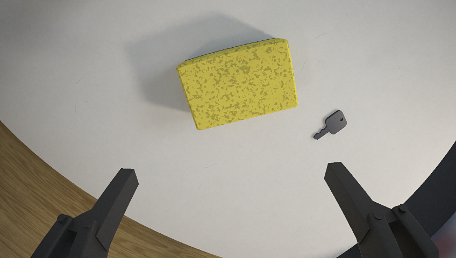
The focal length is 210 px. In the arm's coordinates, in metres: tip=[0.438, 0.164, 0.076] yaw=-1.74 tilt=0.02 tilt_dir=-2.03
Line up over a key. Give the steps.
Key: pixel (333, 124)
Going straight down, the gripper lands at: (228, 118)
Offset right in the picture ≈ 0.117 m
Offset up in the picture ≈ -0.024 m
Picture right, in the arm's axes = (cos(yaw), sin(yaw)) = (cos(-1.74), sin(-1.74)) = (-0.168, -0.986)
Picture up, in the arm's axes = (-sin(yaw), cos(yaw)) = (0.986, -0.168)
Move = offset right × picture right + offset up × picture up = 0.117 × (-0.168, -0.986) + (-0.024) × (0.986, -0.168) = (-0.043, -0.111) m
Target = tip + move = (0.438, 0.164) + (-0.043, -0.111) = (0.395, 0.053) m
Distance to move = √((-0.043)² + (-0.111)²) = 0.119 m
Lined up to begin with (within 0.02 m)? 0.119 ≥ 0.02, so no
